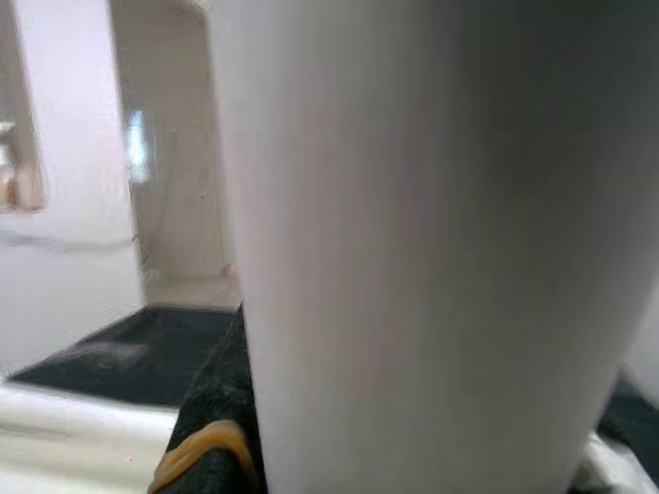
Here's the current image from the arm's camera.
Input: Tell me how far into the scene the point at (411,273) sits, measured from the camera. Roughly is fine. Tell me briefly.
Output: About 0.05m.
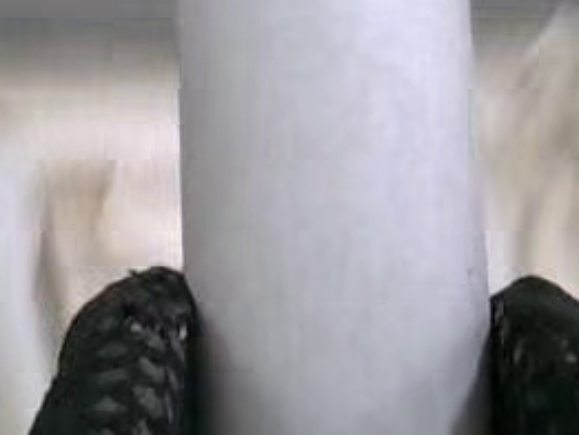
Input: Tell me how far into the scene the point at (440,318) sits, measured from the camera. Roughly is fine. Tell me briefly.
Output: About 0.08m.
